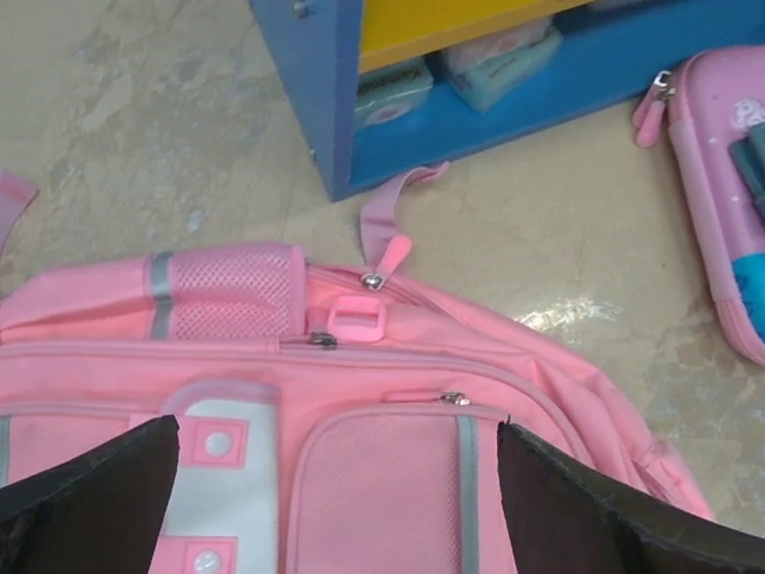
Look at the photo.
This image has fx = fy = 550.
- the bag @ (729, 90) left-right offset (inches): 9.9 right
- TCP lateral offset to the pink strap @ (10, 194) (inches): 8.9 left
- lateral correction for the grey strip @ (162, 292): left
